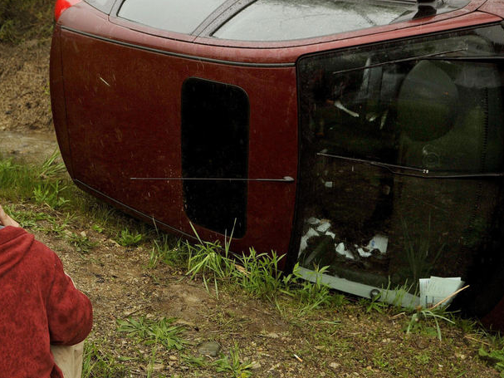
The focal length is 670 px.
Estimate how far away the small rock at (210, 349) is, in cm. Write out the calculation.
Opposite edges: (198, 349), (220, 349)
Physical span ~ 10.5 cm
Span in the image = 220 - 198 = 22 px
Distance = focal length * physical span / span in the image = 670 * 10.5 / 22 = 319.8 cm
